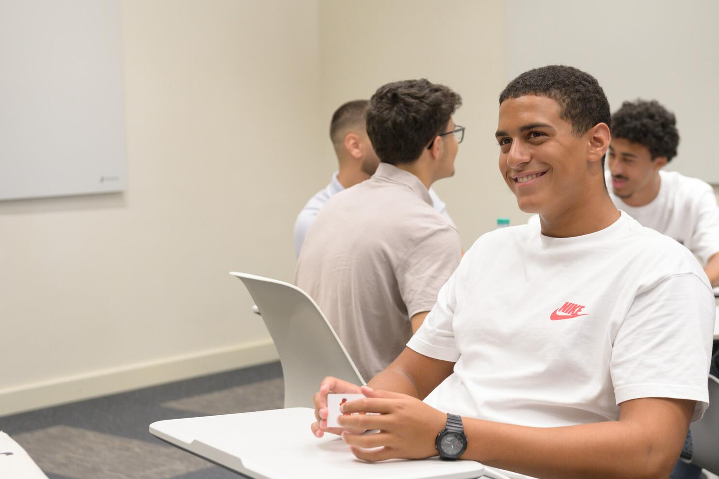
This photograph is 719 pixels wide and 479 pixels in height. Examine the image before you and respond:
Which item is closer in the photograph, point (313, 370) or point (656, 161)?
point (313, 370)

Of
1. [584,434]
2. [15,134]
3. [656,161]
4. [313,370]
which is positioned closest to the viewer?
[584,434]

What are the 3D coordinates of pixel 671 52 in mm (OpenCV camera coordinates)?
(1615, -967, 4629)

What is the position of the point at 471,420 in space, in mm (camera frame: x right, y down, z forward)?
(177, 286, 1425)

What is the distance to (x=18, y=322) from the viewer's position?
4655 millimetres

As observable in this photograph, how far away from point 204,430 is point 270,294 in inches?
25.5

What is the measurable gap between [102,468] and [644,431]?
286 cm

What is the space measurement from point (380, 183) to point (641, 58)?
2780 millimetres

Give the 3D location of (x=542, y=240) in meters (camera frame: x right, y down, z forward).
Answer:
(0.35, 0.00, 1.74)

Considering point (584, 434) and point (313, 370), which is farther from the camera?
point (313, 370)

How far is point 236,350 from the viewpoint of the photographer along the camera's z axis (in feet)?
18.3

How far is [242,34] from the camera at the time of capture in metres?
5.57

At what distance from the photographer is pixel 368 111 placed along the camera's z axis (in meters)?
2.57

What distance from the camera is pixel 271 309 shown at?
2.20 m

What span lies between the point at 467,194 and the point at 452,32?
989mm

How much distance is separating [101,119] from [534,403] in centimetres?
380

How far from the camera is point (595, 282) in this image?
5.23 ft

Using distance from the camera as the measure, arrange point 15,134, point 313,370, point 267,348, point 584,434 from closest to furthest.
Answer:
point 584,434, point 313,370, point 15,134, point 267,348

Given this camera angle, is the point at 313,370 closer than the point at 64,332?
Yes

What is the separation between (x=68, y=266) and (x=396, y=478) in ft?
12.8

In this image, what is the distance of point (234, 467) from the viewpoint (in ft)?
4.34

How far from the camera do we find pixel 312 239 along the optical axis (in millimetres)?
2436

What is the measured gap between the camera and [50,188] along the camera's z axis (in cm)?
469
